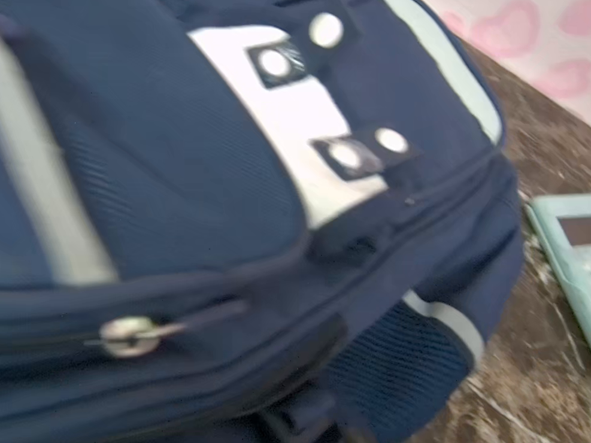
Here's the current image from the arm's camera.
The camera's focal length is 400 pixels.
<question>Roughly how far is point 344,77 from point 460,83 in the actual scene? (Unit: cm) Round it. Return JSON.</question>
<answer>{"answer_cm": 9}</answer>
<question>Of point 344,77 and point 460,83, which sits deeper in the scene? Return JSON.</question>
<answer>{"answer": "point 460,83"}</answer>
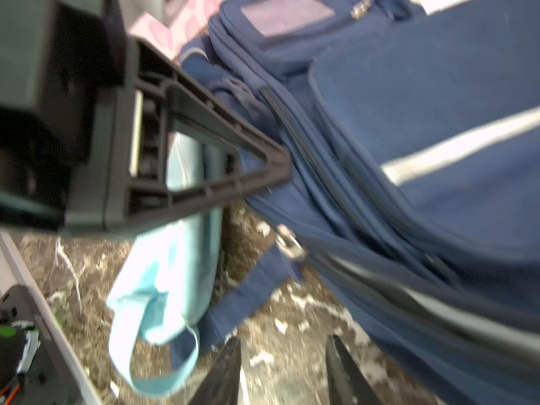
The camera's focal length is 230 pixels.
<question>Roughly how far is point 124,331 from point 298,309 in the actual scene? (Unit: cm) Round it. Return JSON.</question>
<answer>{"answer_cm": 13}</answer>
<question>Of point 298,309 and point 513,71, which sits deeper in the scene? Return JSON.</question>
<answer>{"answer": "point 298,309"}</answer>
